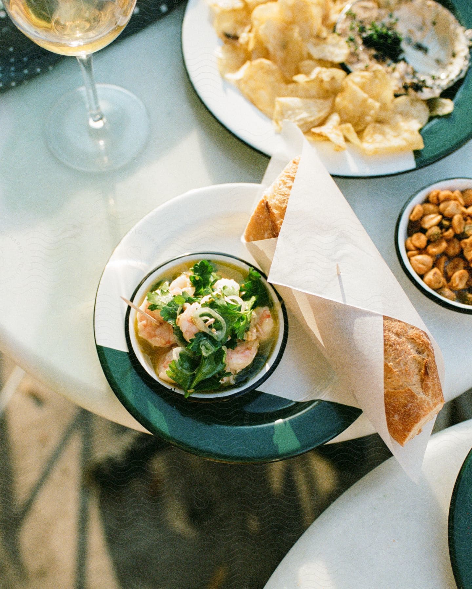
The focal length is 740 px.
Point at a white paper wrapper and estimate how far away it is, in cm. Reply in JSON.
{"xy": [337, 294], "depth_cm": 51.6}
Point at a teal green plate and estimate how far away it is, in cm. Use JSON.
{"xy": [228, 415], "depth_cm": 53.2}
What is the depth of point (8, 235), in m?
0.588
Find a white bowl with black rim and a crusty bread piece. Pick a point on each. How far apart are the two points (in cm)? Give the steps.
White bowl with black rim: pixel (167, 273), depth ≈ 56.1 cm
Crusty bread piece: pixel (398, 334), depth ≈ 52.6 cm
Difference in the image plane ≈ 17.4 cm
Depth difference = 56.1 - 52.6 = 3.5 cm
Total distance = √(difference in the image plane² + depth difference²) = √(17.4² + 3.5²) = 17.7 cm
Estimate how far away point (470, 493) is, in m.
0.528
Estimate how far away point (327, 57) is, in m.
0.644
